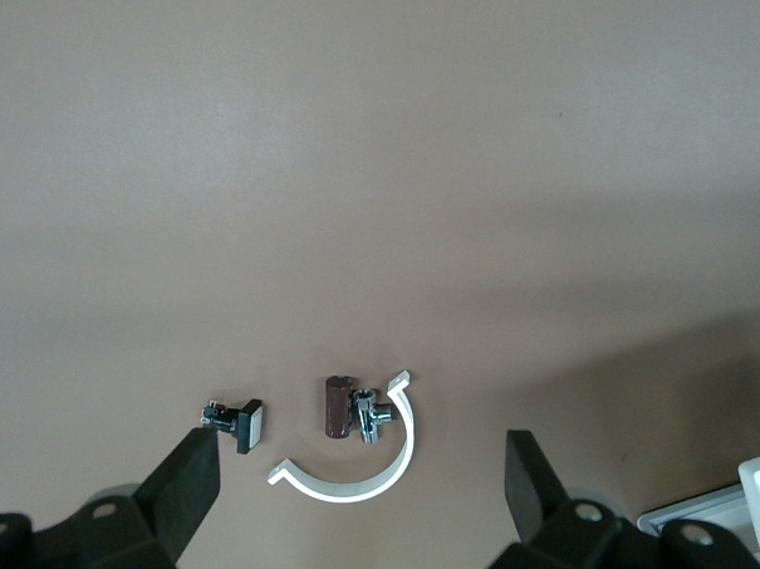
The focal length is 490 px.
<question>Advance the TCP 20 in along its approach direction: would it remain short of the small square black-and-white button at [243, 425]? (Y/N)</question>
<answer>N</answer>
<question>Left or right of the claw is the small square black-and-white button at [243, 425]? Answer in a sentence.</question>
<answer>Relative to my fingers, the small square black-and-white button at [243, 425] is on my left.</answer>
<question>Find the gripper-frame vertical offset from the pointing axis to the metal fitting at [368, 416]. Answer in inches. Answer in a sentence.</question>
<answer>The gripper's vertical error to the metal fitting at [368, 416], expressed in its own frame, is 4.9 in down.</answer>
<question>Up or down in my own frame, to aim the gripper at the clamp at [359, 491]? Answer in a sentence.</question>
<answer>In the gripper frame, pointing straight at the clamp at [359, 491] requires the gripper to move down.</answer>
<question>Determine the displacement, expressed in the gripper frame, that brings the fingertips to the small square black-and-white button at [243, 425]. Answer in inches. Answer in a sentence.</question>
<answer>In gripper coordinates, the offset from the fingertips to the small square black-and-white button at [243, 425] is 5.9 in left, 5.2 in down and 13.5 in forward.</answer>
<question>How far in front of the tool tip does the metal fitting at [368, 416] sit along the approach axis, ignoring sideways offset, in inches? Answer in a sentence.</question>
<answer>Along where the gripper points, the separation between its tips and the metal fitting at [368, 416] is 13.9 in.</answer>
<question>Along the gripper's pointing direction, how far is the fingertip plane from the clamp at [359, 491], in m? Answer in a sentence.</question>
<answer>The forward offset of the clamp at [359, 491] from the gripper's fingertips along the tool axis is 0.366 m.</answer>
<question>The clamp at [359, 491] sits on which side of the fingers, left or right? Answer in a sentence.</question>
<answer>With respect to the fingers, the clamp at [359, 491] is located on the left.</answer>
